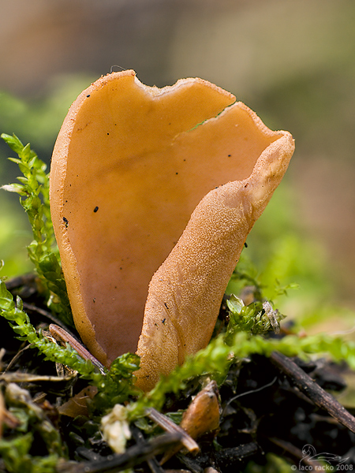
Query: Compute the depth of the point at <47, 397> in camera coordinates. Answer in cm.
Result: 9.7 cm.
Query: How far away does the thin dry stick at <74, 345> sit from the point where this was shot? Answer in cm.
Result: 10.1 cm.
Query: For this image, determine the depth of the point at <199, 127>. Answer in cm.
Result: 10.9 cm.
